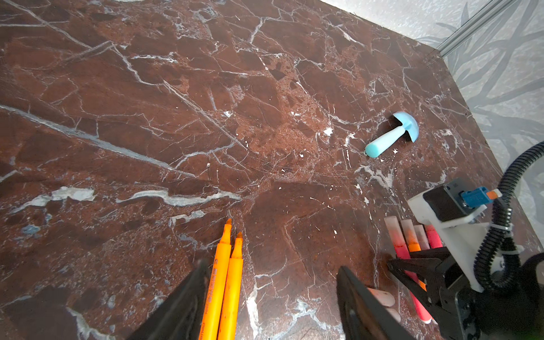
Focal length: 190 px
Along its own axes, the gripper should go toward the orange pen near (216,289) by 0.05 metres left and 0.09 metres down.
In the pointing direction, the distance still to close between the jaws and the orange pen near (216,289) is 0.06 metres.
